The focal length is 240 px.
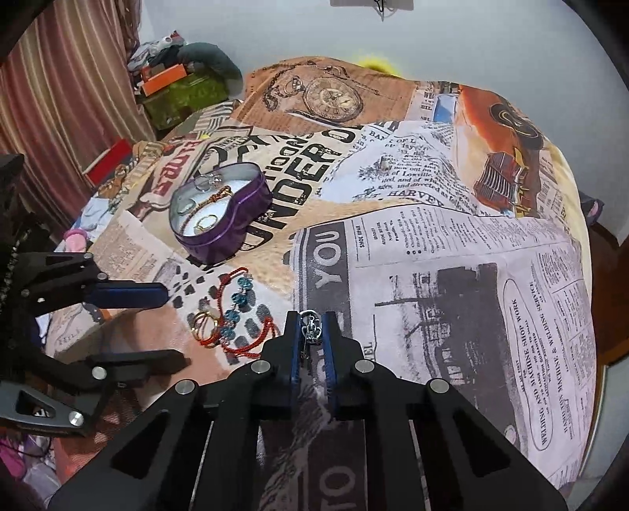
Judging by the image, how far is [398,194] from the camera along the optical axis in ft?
0.587

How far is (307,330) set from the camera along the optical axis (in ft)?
0.388

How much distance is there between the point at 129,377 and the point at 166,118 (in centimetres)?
175.9

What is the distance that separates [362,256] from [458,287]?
6.8 centimetres

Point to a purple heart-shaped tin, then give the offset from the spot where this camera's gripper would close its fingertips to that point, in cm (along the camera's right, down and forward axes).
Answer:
(240, 236), offset (-5.7, -5.7, 7.3)

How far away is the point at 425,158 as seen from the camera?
224 mm

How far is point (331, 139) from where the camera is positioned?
0.266 m

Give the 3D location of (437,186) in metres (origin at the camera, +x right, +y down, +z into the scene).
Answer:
(0.111, -0.062, 0.178)

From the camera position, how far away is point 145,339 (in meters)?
0.120

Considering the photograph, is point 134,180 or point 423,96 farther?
point 134,180

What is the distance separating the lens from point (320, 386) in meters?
0.103

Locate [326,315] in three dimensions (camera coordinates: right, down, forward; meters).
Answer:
(0.010, 0.026, 0.114)

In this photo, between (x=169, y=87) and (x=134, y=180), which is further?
(x=169, y=87)

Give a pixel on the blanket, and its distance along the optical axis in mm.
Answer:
(452, 236), 150 mm

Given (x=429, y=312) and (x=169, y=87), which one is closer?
(x=429, y=312)

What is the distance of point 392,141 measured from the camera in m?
0.267

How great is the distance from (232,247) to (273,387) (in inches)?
5.62

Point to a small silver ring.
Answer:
(311, 324)

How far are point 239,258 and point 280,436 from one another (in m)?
0.113

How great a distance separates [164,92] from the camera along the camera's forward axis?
1026 mm
